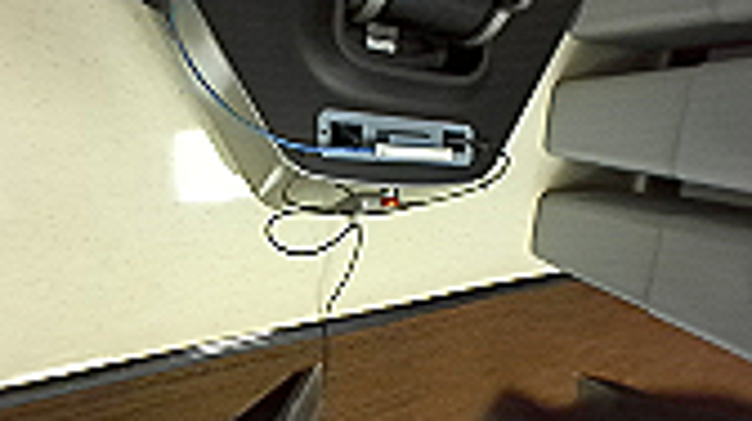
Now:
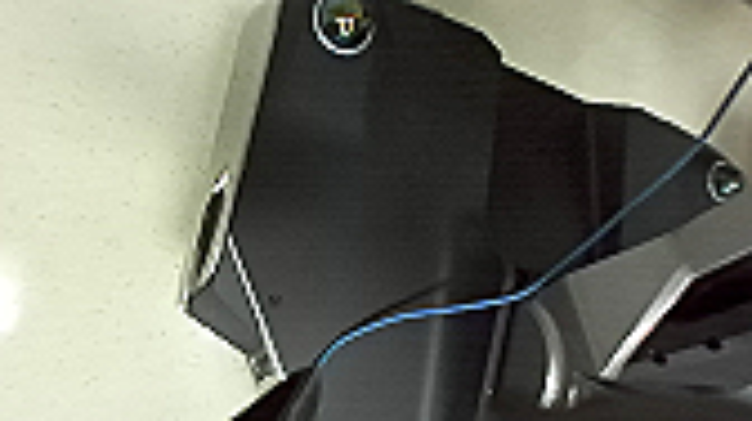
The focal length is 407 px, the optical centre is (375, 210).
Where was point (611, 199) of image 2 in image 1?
out of view
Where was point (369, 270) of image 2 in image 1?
out of view
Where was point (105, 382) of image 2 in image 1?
[57, 109]
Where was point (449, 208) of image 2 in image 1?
out of view
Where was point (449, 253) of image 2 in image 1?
out of view
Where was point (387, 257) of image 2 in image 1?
out of view
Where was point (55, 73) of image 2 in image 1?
out of view
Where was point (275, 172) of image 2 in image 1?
out of view
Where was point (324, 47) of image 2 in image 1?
out of view
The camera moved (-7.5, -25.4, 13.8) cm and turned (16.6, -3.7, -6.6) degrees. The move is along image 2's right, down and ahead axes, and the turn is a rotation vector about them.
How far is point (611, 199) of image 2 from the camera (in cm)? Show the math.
In image 1: out of view, so can't triangulate
Depth ≈ 48.6 cm
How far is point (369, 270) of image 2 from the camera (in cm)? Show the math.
In image 1: out of view, so can't triangulate
Depth ≈ 32.8 cm
